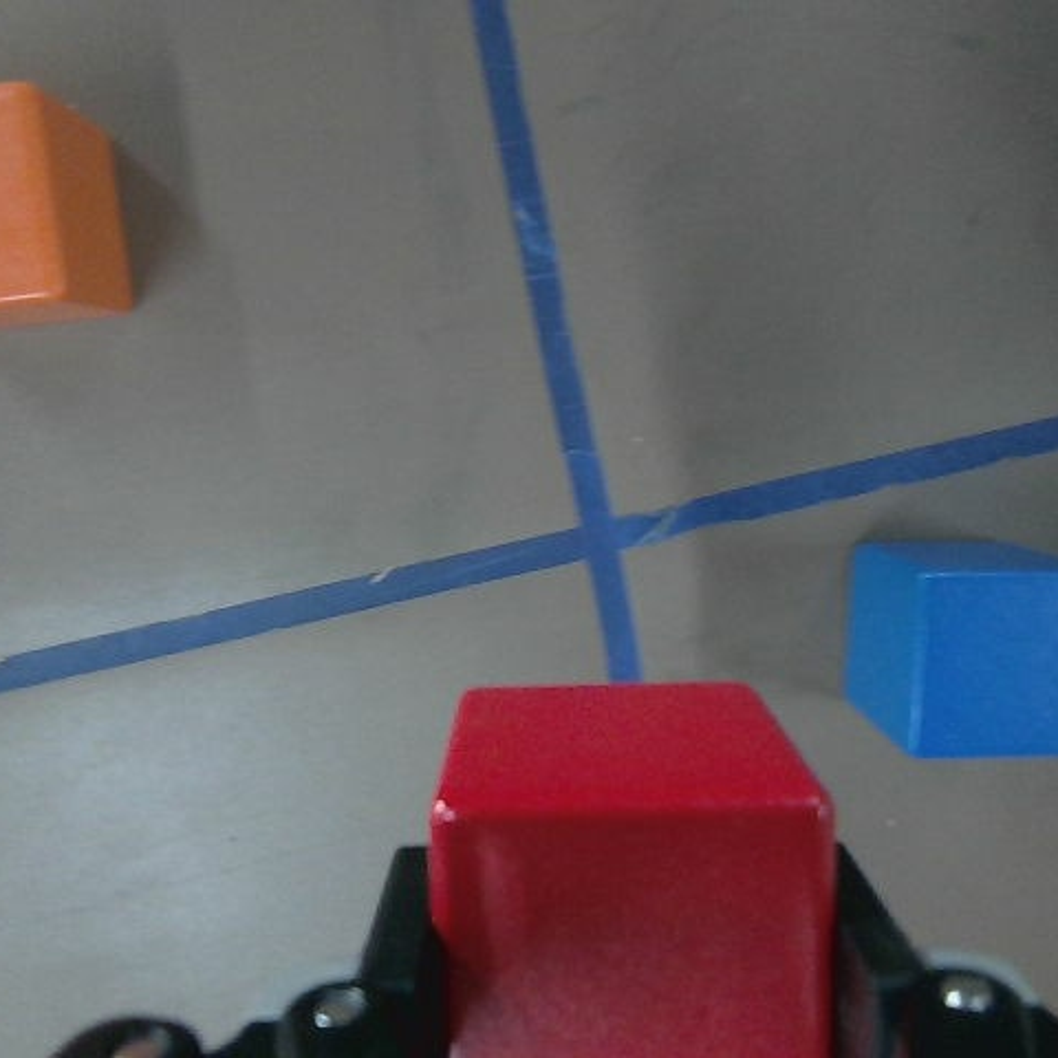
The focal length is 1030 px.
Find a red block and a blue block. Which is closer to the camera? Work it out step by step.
Red block: at (633, 854), depth ≈ 12.6 cm
Blue block: at (975, 640), depth ≈ 26.0 cm
Depths: 12.6 < 26.0
Closer: red block
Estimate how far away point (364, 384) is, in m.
0.290
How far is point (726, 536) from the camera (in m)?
0.302
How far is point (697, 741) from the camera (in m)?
0.143
